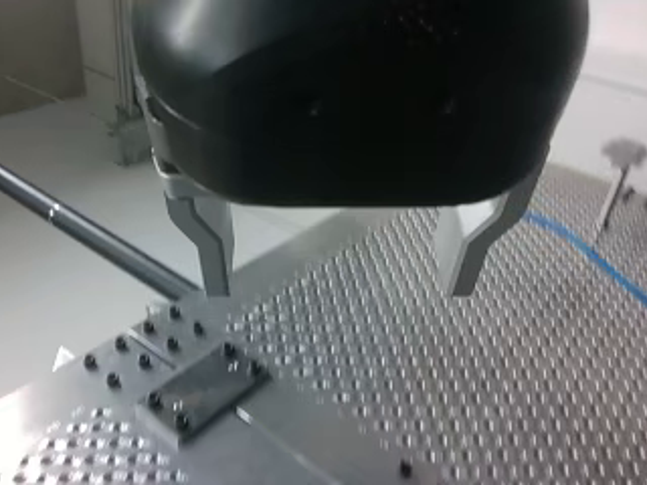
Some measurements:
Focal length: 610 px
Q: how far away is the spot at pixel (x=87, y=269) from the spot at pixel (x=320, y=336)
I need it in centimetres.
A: I get 135.6 cm.
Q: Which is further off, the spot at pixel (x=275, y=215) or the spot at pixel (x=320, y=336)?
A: The spot at pixel (x=275, y=215) is the more distant one.
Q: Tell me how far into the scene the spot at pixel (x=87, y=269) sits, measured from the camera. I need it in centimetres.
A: I'd estimate 172.8 cm.
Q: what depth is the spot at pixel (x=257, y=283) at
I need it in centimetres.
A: Looks like 60.6 cm.
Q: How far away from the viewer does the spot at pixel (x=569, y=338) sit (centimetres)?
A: 60.0 cm or so.
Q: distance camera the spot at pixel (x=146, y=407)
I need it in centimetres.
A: Estimated at 44.7 cm.
